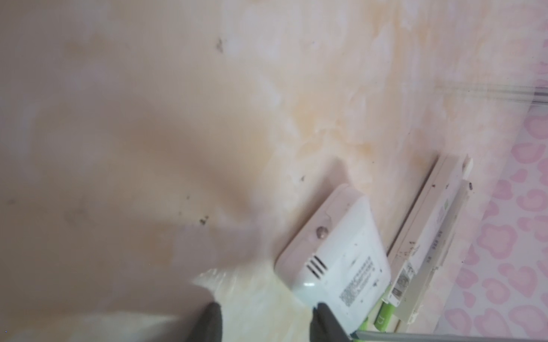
Tell me how far into the scene pixel column 182, row 189 sits, measured from the camera.
A) 3.3cm
B) 7.2cm
B
Between pixel column 253, row 148 and pixel column 368, row 101, which is at greater depth?
A) pixel column 253, row 148
B) pixel column 368, row 101
B
Calculate the distance from pixel column 182, row 189 to pixel column 378, row 93.
A) 5.3cm
B) 22.7cm
C) 11.0cm
C
I want to know how far pixel column 418, row 78 is from pixel column 253, row 148.
A) 8.6cm
B) 31.4cm
C) 20.4cm
D) 13.2cm
D
Can you tell me whether pixel column 397, row 3 or pixel column 418, row 78 is closer to the camera?
A) pixel column 418, row 78
B) pixel column 397, row 3
B
Which one is less deep in the scene, pixel column 378, row 93 or pixel column 247, row 271?
A) pixel column 378, row 93
B) pixel column 247, row 271
B
